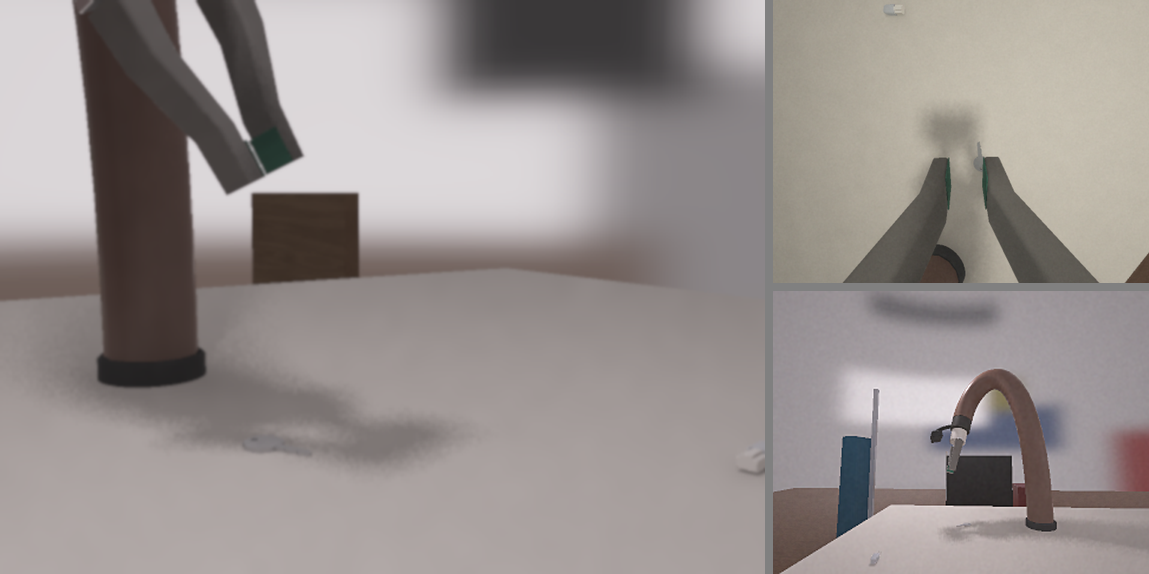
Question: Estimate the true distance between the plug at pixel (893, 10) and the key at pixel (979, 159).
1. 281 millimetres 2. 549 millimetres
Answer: 1

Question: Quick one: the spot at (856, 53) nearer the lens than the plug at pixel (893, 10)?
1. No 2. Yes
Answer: 1

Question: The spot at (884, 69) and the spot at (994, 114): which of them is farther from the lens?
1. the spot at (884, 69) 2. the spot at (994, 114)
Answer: 1

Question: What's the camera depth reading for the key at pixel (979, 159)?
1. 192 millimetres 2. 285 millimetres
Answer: 2

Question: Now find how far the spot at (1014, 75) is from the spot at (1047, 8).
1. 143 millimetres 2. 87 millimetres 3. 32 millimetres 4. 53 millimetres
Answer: 2

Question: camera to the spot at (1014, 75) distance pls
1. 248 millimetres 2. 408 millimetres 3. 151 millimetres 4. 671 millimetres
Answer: 1

